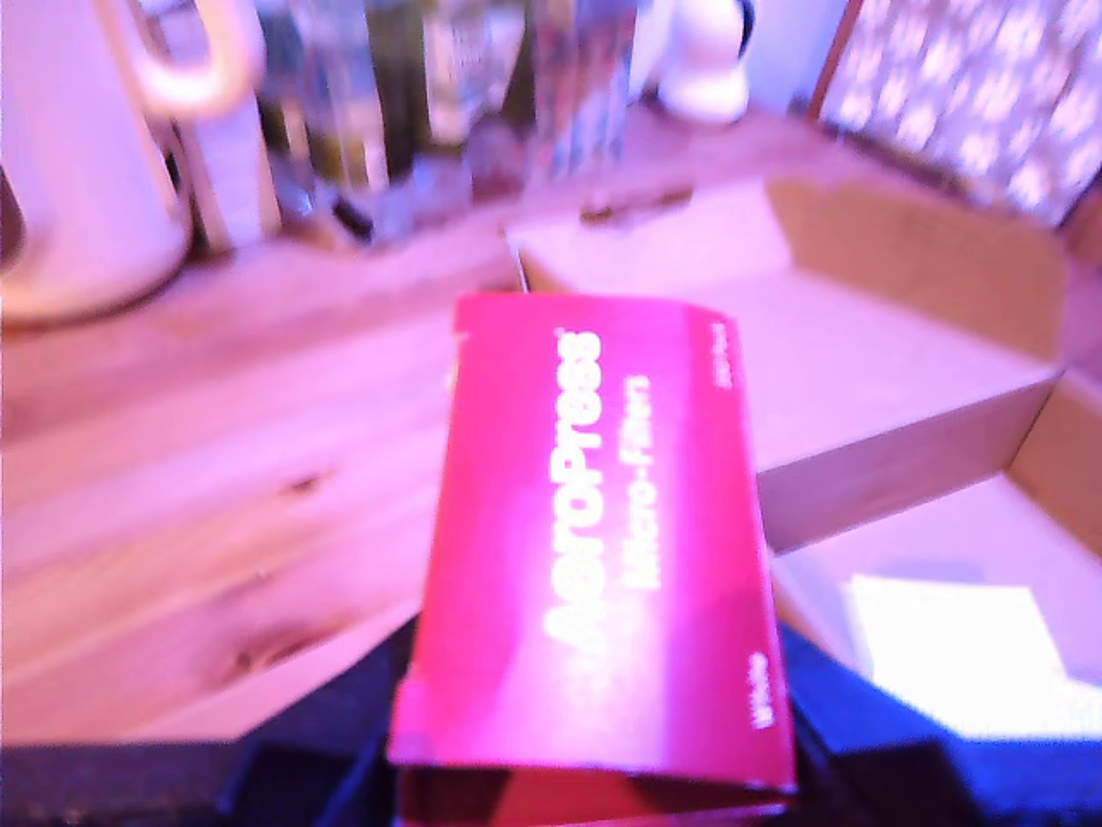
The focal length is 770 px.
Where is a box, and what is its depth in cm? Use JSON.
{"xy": [594, 679], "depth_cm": 7.1}
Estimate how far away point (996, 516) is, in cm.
38.6
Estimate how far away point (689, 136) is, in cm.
73.8
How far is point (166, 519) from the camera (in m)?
0.364
